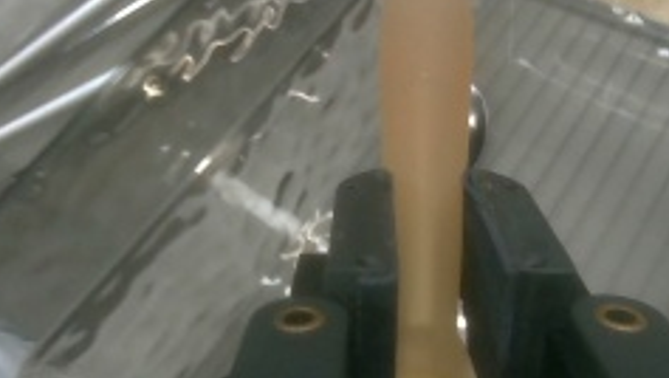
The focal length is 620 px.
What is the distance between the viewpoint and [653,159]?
233mm

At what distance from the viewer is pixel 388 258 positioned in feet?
0.245

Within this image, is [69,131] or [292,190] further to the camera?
[292,190]

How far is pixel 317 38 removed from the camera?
0.638ft

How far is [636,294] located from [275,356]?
7.35 inches

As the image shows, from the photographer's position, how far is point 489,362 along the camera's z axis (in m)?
0.077

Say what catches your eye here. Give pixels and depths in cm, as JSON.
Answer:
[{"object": "pale peach plastic-handled utensil", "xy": [424, 122], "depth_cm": 8.9}]

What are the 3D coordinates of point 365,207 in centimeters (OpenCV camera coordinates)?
(0.4, 0.3, 8.6)

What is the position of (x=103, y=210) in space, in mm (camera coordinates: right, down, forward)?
(-82, 7, 224)

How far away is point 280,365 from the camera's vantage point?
61 mm

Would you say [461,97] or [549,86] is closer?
[461,97]

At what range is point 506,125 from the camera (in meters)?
0.252

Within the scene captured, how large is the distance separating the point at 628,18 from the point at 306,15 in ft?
0.473

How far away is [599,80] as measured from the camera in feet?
0.834

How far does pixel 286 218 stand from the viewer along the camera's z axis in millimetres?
234

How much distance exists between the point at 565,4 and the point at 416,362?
0.792 ft

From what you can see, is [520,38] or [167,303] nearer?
[167,303]

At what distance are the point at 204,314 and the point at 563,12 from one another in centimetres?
20.4
